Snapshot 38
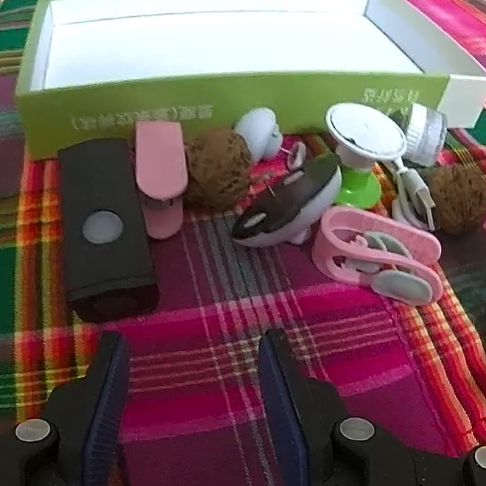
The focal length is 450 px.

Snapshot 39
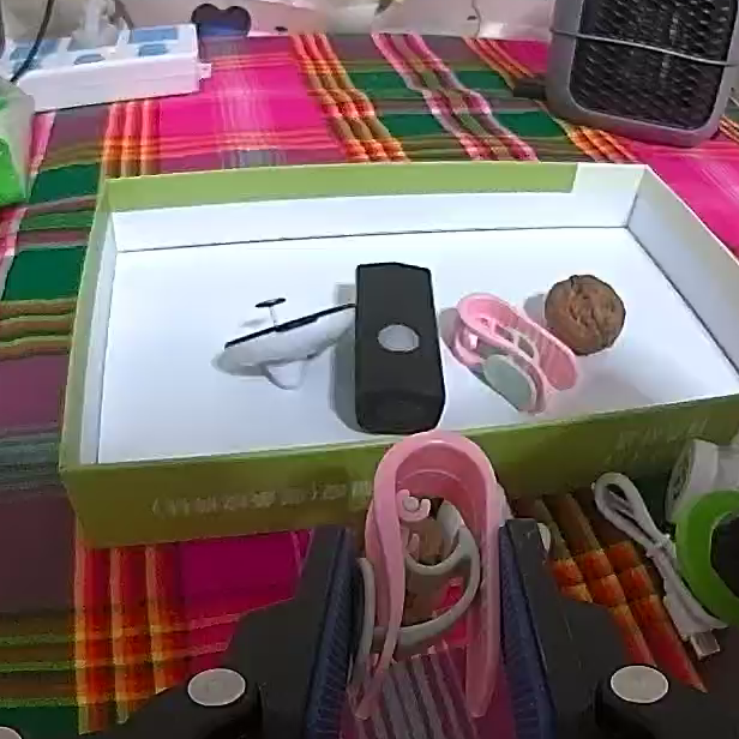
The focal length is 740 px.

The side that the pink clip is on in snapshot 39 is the right.
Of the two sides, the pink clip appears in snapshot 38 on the left.
